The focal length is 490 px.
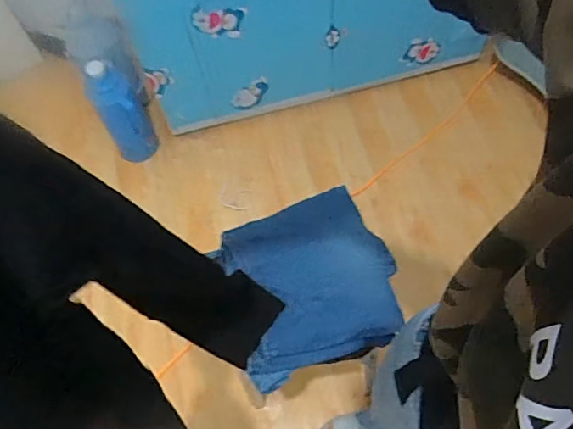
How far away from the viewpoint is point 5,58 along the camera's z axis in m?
1.649

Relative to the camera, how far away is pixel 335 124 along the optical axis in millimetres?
1685

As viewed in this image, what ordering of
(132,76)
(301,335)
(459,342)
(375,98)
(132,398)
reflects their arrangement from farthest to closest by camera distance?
(375,98)
(132,76)
(301,335)
(132,398)
(459,342)

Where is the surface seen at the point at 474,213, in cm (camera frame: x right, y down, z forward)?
(56.1, -0.4, 144.5)

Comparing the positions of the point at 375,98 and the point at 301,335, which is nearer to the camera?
the point at 301,335

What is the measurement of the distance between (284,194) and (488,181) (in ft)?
2.072

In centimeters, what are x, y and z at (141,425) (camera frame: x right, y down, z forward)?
(-19.2, 28.0, 66.7)

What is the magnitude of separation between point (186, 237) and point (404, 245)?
25.15 inches

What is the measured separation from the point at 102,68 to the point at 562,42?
1.343 metres

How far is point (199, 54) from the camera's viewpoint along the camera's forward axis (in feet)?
4.571

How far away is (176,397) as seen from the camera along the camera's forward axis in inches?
51.11

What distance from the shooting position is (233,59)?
143.0 cm

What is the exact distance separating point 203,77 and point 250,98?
0.174 meters

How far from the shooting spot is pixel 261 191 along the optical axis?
1562 millimetres

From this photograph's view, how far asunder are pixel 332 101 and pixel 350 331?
3.374ft

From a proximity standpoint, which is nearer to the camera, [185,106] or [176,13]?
[176,13]

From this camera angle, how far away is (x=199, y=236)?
57.56 inches

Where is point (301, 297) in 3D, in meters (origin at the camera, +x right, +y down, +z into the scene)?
(0.026, 0.140, 0.834)

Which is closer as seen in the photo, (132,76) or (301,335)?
(301,335)

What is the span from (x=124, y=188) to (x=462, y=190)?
1012mm

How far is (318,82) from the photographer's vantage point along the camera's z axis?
62.91 inches

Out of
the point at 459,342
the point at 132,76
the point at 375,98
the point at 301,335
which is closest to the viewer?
the point at 459,342

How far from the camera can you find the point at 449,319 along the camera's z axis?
32.8cm
